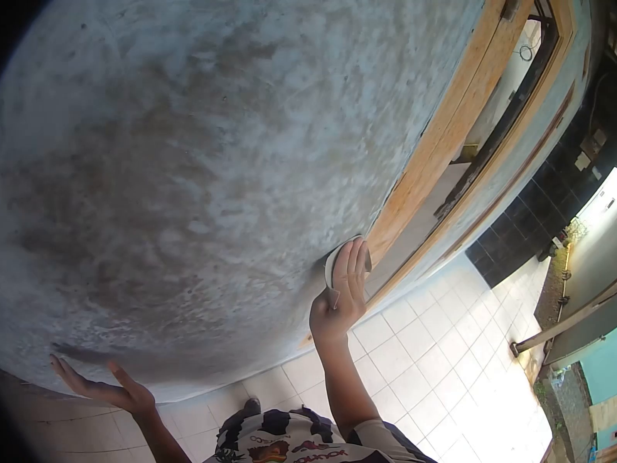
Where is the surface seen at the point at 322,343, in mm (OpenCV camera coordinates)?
(20, 178, 349)

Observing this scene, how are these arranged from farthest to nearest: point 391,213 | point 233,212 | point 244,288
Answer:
point 391,213 > point 244,288 > point 233,212

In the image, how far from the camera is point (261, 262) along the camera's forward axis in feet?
0.84

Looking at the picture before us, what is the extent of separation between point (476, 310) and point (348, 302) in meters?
2.49

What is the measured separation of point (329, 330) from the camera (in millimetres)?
333

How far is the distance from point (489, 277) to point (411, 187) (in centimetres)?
288.7

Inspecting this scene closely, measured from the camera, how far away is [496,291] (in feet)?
7.05

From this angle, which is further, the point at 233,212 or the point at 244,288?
the point at 244,288

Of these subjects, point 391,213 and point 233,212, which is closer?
point 233,212

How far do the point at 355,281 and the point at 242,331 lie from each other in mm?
251

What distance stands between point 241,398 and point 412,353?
1343 mm

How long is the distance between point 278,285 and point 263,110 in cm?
25.3

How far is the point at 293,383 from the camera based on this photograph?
1.37 meters

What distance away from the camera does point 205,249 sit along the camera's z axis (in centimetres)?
19.3

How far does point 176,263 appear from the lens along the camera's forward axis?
0.18 metres

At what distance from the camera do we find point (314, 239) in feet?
0.90

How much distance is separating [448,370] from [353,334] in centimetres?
93.9

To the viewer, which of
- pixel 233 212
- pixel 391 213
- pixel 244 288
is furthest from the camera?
pixel 391 213

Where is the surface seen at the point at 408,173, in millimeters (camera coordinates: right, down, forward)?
(119, -70, 263)

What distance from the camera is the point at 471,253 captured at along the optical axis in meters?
2.33

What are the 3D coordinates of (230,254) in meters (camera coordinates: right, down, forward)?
(-0.074, 0.021, 0.216)

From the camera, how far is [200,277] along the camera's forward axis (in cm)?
21.9
